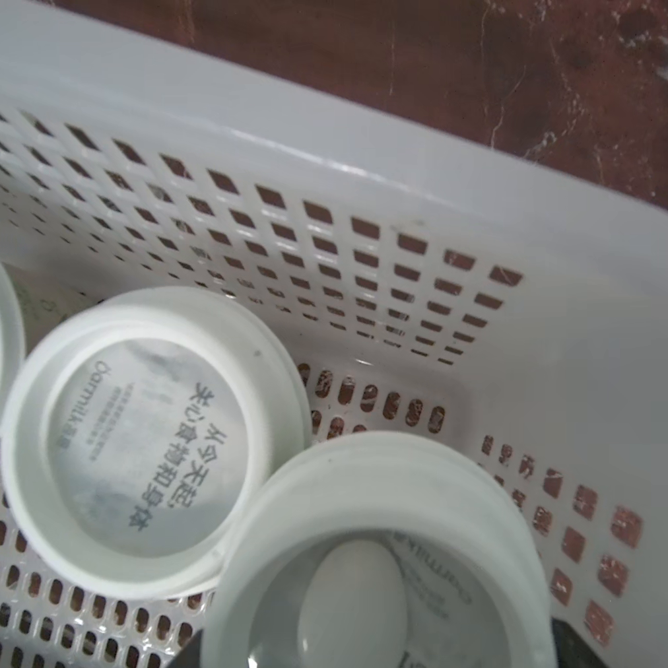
Splitting the image down the middle, would the left piece hold more or less of the yogurt jar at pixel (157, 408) than the right piece?

more

Would shifting the gripper slightly leftward, as seen by the camera, bring it nearer to the yogurt jar?

yes

